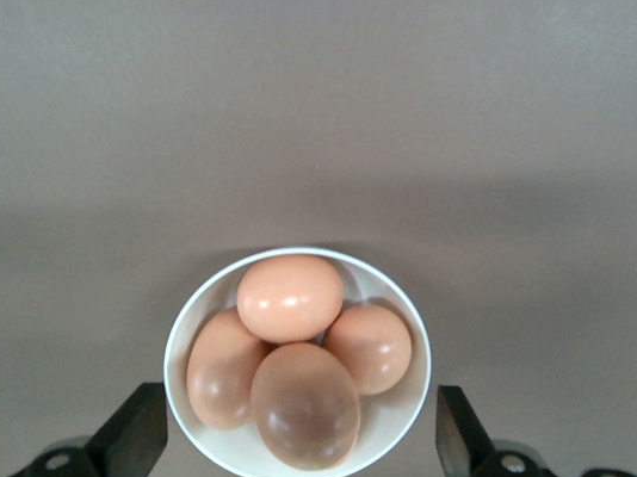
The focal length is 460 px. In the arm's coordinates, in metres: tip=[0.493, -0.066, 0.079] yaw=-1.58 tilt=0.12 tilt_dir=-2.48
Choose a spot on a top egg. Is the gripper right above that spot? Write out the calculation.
Top egg: at (290, 298)
Where the gripper would land: (303, 352)
Gap right in the image ~ -0.005 m
Gap up in the image ~ 0.020 m
Image right, in the arm's axes = (cos(yaw), sin(yaw)) = (cos(-1.58), sin(-1.58)) = (-0.009, -1.000)
Image up, in the arm's axes = (-sin(yaw), cos(yaw)) = (1.000, -0.009)
Move = gap right * image right + gap up * image up = -0.005 * (-0.009, -1.000) + 0.020 * (1.000, -0.009) = (0.020, 0.005) m
Target = tip + move = (0.493, -0.066) + (0.020, 0.005) = (0.513, -0.061) m
Distance to move = sqrt(0.020**2 + 0.005**2) = 0.021 m
Lined up (within 0.02 m)? 0.021 >= 0.02, so no
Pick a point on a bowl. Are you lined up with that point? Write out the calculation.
Bowl: at (399, 428)
Where the gripper would land: (303, 352)
Gap right in the image ~ 0.044 m
Gap up in the image ~ -0.047 m
Image right, in the arm's axes = (cos(yaw), sin(yaw)) = (cos(-1.58), sin(-1.58)) = (-0.009, -1.000)
Image up, in the arm's axes = (-sin(yaw), cos(yaw)) = (1.000, -0.009)
Move = gap right * image right + gap up * image up = 0.044 * (-0.009, -1.000) + (-0.047) * (1.000, -0.009) = (-0.047, -0.044) m
Target = tip + move = (0.493, -0.066) + (-0.047, -0.044) = (0.446, -0.110) m
Distance to move = sqrt((-0.047)**2 + (-0.044)**2) = 0.064 m
Lined up (within 0.02 m)? 0.064 >= 0.02, so no
